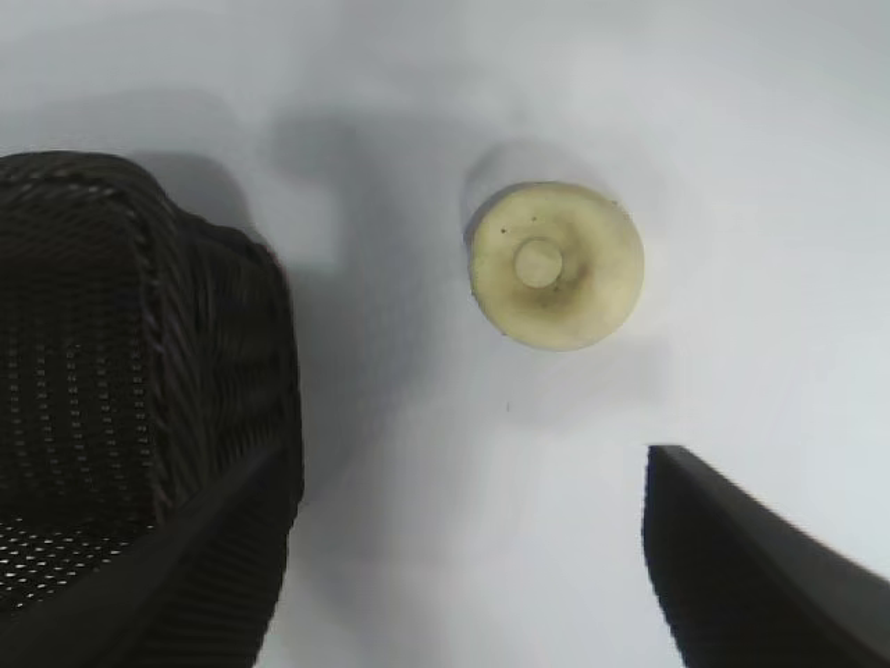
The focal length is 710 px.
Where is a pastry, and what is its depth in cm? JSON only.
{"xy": [556, 266], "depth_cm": 25.3}
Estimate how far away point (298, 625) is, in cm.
32.4
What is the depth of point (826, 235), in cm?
25.0
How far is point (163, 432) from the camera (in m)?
0.21
